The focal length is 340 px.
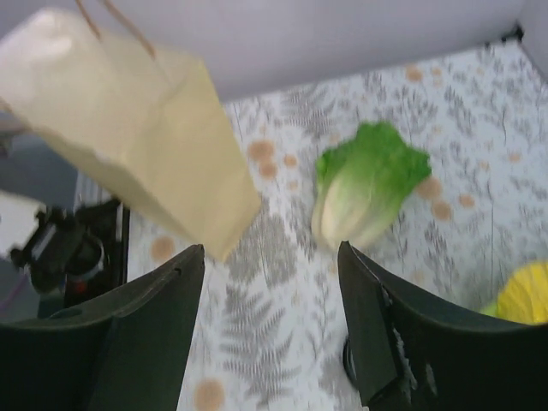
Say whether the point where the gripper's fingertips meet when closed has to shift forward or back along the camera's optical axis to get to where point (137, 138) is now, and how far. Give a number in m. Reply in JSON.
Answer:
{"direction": "forward", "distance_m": 0.118}

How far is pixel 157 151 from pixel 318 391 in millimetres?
328

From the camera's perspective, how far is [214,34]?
0.549 meters

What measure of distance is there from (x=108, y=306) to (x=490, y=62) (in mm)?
704

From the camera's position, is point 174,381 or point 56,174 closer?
point 174,381

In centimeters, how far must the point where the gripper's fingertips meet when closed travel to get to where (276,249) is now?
33.9

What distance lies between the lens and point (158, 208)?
353 mm

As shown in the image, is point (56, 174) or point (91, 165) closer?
point (91, 165)

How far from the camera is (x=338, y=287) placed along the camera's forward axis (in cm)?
45.0

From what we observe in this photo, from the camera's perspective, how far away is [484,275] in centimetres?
43.0

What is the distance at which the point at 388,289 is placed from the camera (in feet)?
0.305

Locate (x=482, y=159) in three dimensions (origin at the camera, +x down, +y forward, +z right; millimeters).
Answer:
(-74, 500, 312)

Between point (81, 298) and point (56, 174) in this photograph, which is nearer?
point (81, 298)

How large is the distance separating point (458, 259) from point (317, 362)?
0.229 m

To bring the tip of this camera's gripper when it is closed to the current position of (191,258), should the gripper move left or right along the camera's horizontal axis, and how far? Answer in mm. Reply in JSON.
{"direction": "left", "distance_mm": 30}

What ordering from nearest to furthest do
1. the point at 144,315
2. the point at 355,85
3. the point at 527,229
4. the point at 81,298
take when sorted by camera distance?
the point at 144,315, the point at 527,229, the point at 81,298, the point at 355,85

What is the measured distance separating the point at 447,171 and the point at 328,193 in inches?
8.26

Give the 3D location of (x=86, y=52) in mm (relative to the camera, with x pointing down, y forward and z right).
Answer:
(-155, 330, -187)

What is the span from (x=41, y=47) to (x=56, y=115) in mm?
87

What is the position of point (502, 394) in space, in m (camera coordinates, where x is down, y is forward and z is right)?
(0.027, 0.049, 0.033)

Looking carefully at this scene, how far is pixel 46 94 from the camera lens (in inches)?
12.57

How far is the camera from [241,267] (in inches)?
18.95

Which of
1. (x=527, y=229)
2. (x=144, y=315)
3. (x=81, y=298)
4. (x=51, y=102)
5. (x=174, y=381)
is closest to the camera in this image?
(x=144, y=315)

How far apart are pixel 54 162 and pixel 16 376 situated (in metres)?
0.696

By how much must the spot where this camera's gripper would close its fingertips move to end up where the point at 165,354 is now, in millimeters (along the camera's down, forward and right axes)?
(24, -51, -31)

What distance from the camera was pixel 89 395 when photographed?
0.208 ft

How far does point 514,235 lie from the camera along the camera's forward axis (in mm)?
446
